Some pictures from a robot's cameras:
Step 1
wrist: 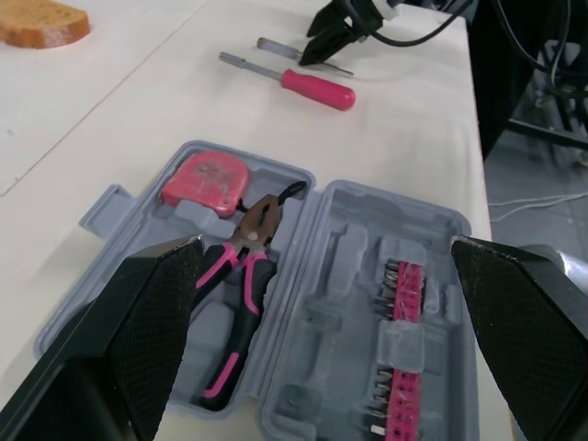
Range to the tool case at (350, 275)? Roughly 25.3 cm from the viewpoint.
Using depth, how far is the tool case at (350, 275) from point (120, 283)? About 20.1 cm, straight-line.
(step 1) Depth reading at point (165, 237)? Somewhere near 25.7 cm.
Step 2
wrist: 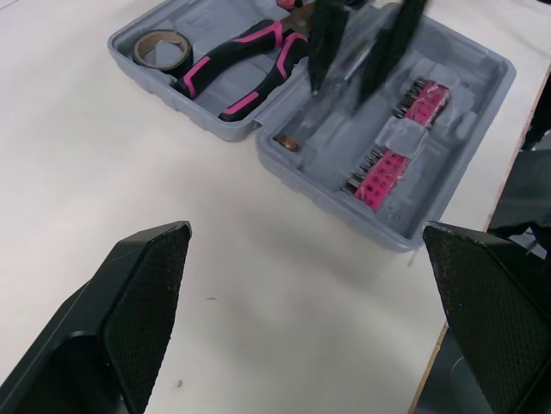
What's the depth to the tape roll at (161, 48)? The depth is 24.7 cm.
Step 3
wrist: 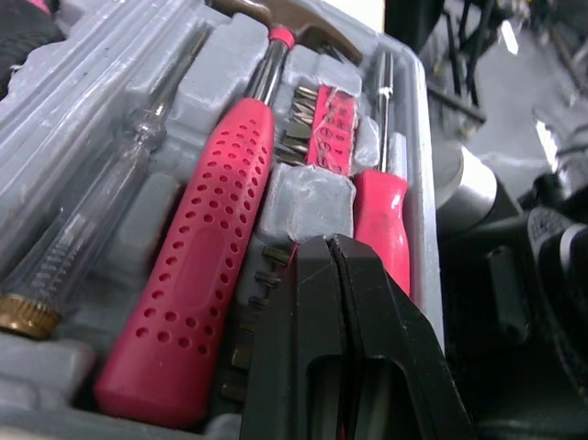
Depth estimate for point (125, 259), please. 8.9 cm or so.
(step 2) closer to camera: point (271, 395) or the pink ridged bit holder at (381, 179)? That's point (271, 395).
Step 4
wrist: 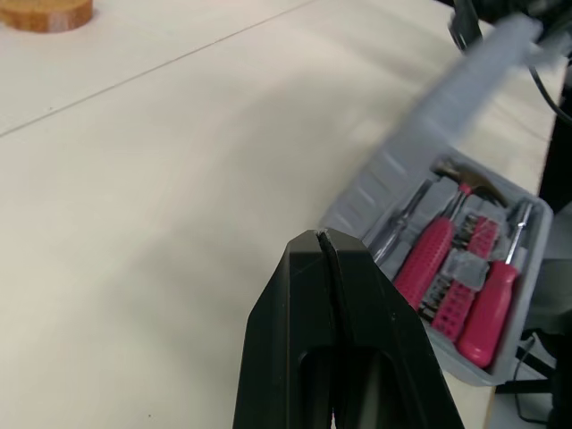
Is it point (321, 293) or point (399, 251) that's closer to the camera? Point (321, 293) is closer.
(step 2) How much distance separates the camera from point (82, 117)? About 22.3 cm from the camera.
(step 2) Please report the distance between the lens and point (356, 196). That's 20.3 cm.
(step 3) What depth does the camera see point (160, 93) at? Around 11.6 cm.
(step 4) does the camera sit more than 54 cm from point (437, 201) No.
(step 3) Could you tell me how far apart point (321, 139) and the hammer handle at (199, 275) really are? Just about 7.1 cm.
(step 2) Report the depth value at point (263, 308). 18.0 cm, roughly.
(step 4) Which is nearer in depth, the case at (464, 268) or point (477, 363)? It looks like point (477, 363) is nearer.
